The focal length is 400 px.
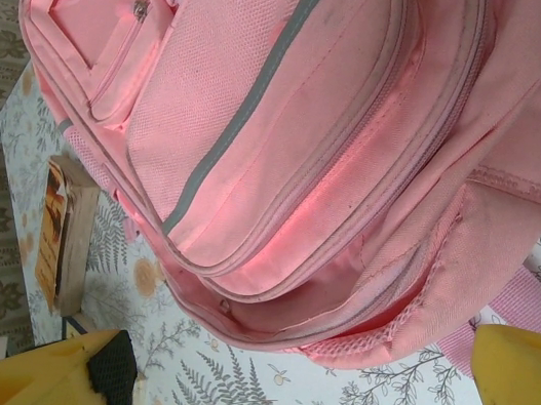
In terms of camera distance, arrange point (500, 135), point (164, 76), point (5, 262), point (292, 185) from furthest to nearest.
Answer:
point (5, 262) → point (164, 76) → point (292, 185) → point (500, 135)

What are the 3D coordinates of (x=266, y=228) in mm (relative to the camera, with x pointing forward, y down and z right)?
(221, 14, -2)

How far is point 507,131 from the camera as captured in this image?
0.481 ft

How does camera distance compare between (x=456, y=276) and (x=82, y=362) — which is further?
(x=456, y=276)

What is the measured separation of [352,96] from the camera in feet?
0.565

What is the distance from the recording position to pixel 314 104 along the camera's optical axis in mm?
185

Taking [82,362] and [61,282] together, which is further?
[61,282]

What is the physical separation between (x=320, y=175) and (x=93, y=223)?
1.256ft

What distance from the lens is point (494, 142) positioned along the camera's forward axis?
0.463ft

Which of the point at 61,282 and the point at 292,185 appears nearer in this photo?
the point at 292,185

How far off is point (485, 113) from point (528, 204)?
43mm

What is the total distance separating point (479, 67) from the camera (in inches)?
5.66

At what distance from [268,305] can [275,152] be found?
0.098 m

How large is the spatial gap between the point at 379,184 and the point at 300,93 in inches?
2.28

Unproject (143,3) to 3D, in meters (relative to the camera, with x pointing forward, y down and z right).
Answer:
(0.287, -0.142, -0.091)

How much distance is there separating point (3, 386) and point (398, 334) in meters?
0.144

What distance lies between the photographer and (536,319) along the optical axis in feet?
0.564

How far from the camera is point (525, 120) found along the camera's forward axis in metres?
0.147

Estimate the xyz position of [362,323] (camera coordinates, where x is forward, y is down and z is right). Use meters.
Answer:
(0.191, 0.058, 0.044)

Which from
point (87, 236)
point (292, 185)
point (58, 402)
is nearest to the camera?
point (58, 402)

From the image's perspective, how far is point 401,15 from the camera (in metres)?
0.148

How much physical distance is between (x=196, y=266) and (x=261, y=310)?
51 millimetres

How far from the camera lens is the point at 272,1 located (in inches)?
7.70
